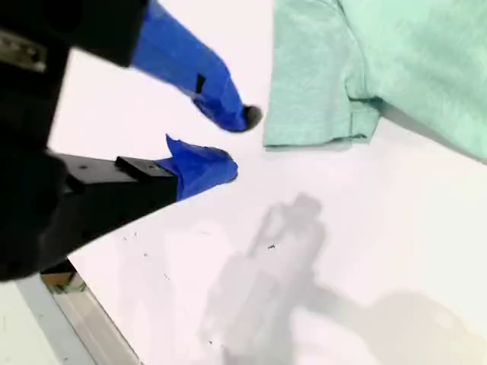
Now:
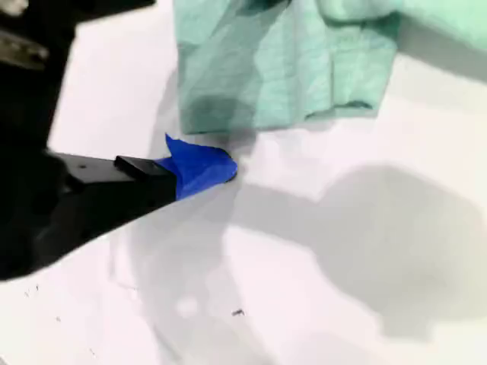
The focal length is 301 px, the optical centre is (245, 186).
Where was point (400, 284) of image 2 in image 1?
[354, 235]
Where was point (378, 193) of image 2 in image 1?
[348, 191]
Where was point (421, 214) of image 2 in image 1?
[366, 202]
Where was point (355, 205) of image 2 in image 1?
[337, 197]
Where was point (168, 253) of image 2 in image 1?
[230, 222]
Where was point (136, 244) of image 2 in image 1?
[208, 217]
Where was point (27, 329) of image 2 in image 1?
[105, 279]
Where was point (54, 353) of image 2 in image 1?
[125, 295]
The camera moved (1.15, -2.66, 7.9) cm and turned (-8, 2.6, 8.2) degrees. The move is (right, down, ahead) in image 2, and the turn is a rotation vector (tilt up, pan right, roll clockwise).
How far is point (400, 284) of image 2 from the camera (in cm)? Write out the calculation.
Same point in image 1: (354, 235)
Lens distortion: small
With the camera's turn undone = (354, 235) rotated by (8, -2.6, -8.2) degrees = (341, 178)
Shift in y = 178 − 284 = -106 px
Pixels from centre = 178 − 186 = -8 px
Depth = (focal length × move down − pixels from centre × move ahead) / shift = (301 × (-2.66) − (-8) × 7.9) / (-106) = (-800.66 − (-63.2)) / (-106) = -737.46 / (-106) = 7.0 cm
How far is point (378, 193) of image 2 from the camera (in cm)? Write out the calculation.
Same point in image 1: (348, 191)
Lens distortion: small
With the camera's turn undone = (348, 191) rotated by (8, -2.6, -8.2) degrees = (331, 135)
Shift in y = 135 − 193 = -58 px
Pixels from centre = 135 − 186 = -51 px
Depth = (focal length × move down − pixels from centre × move ahead) / shift = (301 × (-2.66) − (-51) × 7.9) / (-58) = (-800.66 − (-402.9)) / (-58) = -397.76 / (-58) = 6.9 cm
